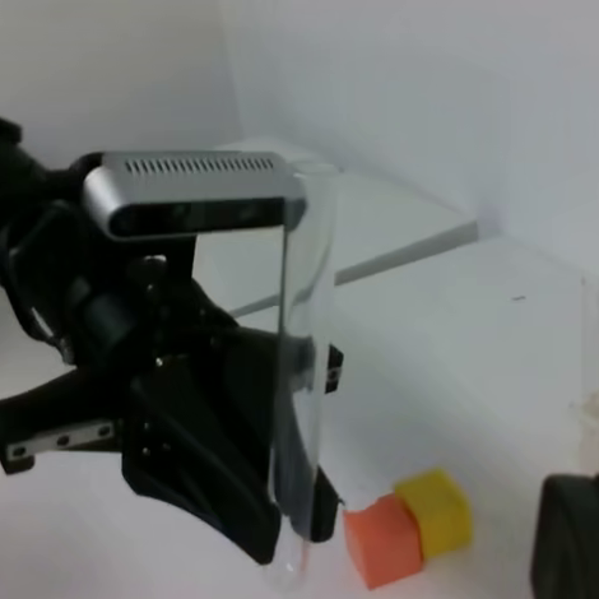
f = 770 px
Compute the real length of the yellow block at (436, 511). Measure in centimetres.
5.1 cm
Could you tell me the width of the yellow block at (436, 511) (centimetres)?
3.4 cm
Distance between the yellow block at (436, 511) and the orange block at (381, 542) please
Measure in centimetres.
3.8 cm
